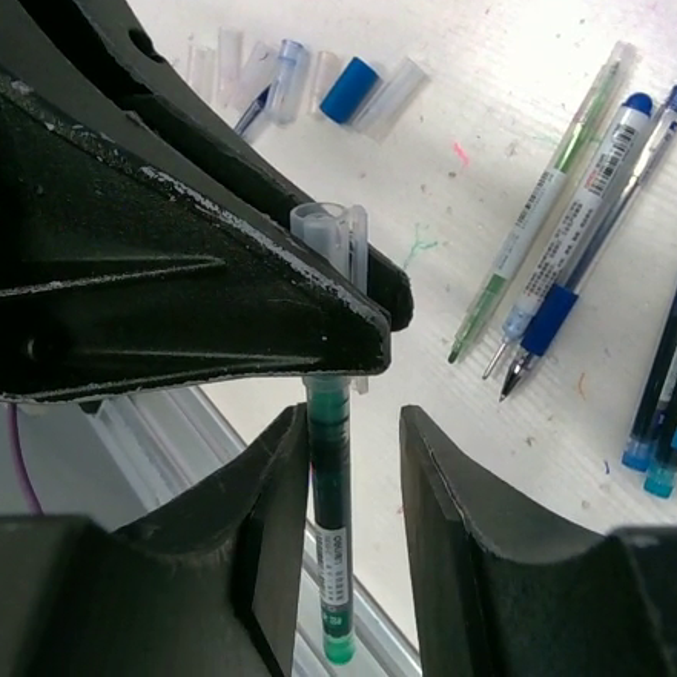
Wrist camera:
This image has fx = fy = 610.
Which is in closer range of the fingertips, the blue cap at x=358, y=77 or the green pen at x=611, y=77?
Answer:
green pen
